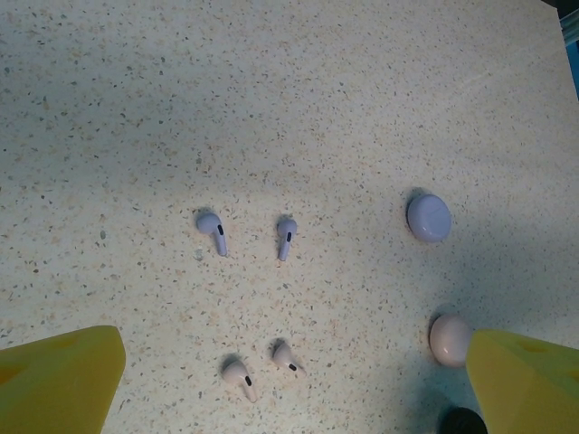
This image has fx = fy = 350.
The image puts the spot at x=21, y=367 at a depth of 6.8 centimeters.
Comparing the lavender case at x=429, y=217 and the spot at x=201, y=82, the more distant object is the lavender case at x=429, y=217.
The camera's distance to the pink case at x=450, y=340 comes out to 32.4 centimeters.
